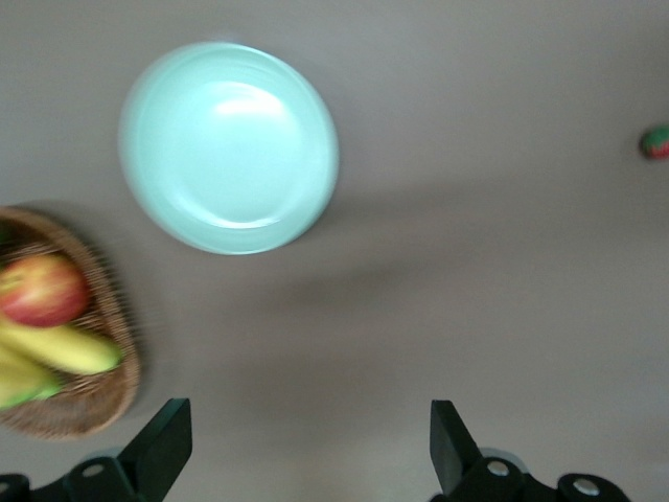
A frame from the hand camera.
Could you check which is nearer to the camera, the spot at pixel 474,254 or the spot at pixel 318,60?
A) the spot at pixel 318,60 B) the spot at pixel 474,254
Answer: A
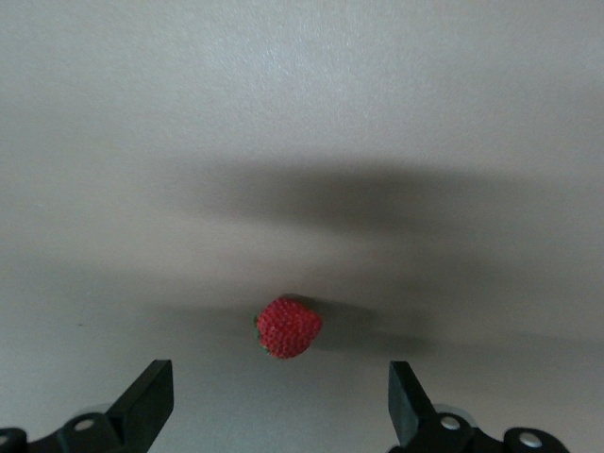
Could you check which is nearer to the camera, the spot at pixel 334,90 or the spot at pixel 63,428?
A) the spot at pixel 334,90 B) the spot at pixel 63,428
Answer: B
